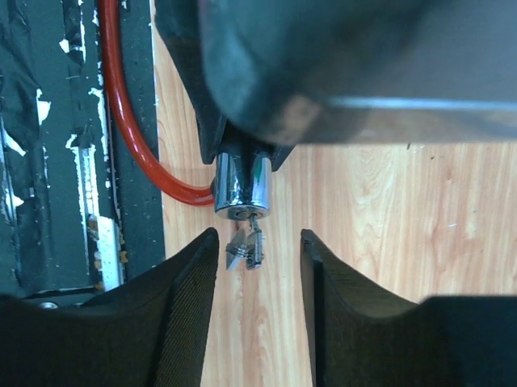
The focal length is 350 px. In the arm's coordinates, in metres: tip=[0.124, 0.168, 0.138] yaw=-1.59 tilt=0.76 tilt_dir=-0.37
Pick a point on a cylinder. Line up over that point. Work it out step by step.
Cylinder: at (241, 189)
Going straight down, the gripper lands at: (260, 237)
Error right in the picture ≈ -0.008 m
Error up in the picture ≈ 0.021 m
Picture right, in the arm's axes = (cos(yaw), sin(yaw)) = (cos(-1.59), sin(-1.59)) = (-0.019, -1.000)
Picture up, in the arm's axes = (-sin(yaw), cos(yaw)) = (1.000, -0.019)
Move = error right * picture right + error up * picture up = -0.008 * (-0.019, -1.000) + 0.021 * (1.000, -0.019) = (0.021, 0.008) m
New position = tip + move = (0.124, 0.168) + (0.021, 0.008) = (0.145, 0.176) m
Distance to move = sqrt(0.021^2 + 0.008^2) = 0.022 m
Lined up already (within 0.02 m)? 0.022 >= 0.02, so no
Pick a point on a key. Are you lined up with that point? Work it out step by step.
Key: at (248, 246)
Going straight down, the gripper lands at: (260, 237)
Error right in the picture ≈ -0.006 m
Error up in the picture ≈ -0.004 m
Picture right, in the arm's axes = (cos(yaw), sin(yaw)) = (cos(-1.59), sin(-1.59)) = (-0.019, -1.000)
Picture up, in the arm's axes = (-sin(yaw), cos(yaw)) = (1.000, -0.019)
Move = error right * picture right + error up * picture up = -0.006 * (-0.019, -1.000) + (-0.004) * (1.000, -0.019) = (-0.004, 0.006) m
New position = tip + move = (0.124, 0.168) + (-0.004, 0.006) = (0.120, 0.174) m
Distance to move = sqrt((-0.004)^2 + 0.006^2) = 0.007 m
Lined up (within 0.02 m)? 0.007 < 0.02, so yes
